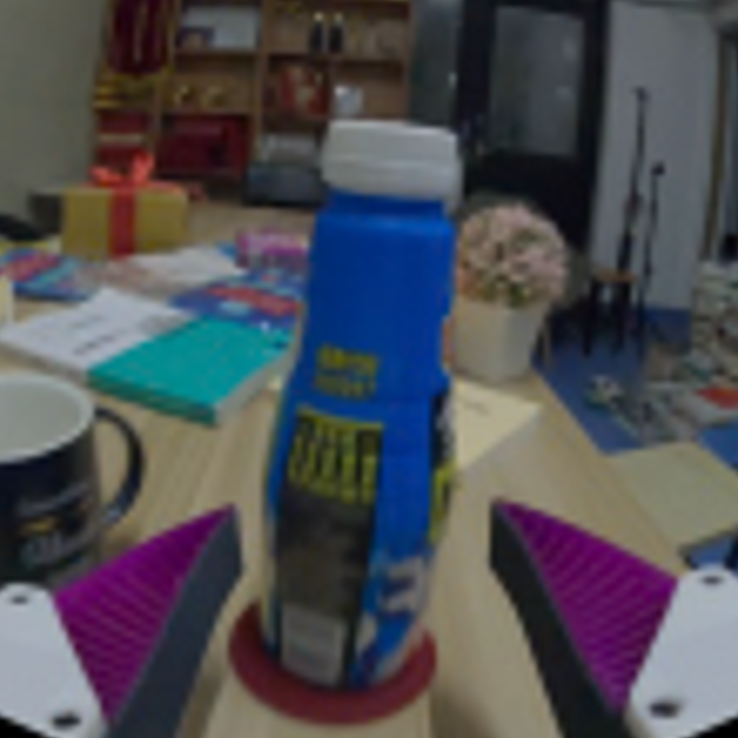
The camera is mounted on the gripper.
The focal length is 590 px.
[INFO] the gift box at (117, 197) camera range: 79.3 cm
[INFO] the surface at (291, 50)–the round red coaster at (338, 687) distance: 372.4 cm
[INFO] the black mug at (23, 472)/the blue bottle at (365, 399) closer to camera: the blue bottle
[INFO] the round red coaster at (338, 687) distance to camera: 16.4 cm
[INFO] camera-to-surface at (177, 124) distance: 342.3 cm
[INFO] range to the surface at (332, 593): 14.4 cm
